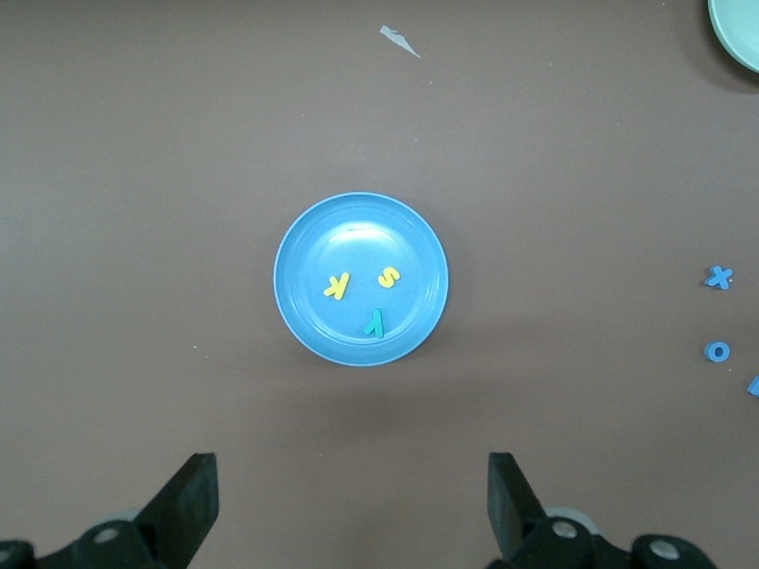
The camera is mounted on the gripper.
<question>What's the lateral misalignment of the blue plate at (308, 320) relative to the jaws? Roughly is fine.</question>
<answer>8 cm to the left.</answer>
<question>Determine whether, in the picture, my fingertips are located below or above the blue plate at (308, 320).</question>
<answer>Below.</answer>
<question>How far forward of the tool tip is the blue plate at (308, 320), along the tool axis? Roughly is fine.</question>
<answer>37 cm.</answer>
